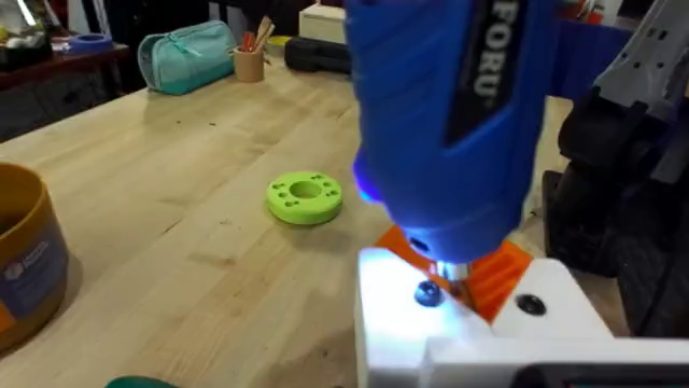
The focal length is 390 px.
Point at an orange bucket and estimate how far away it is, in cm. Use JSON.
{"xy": [22, 271], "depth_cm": 27.4}
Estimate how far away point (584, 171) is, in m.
0.419
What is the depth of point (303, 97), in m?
0.751
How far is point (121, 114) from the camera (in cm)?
62.7
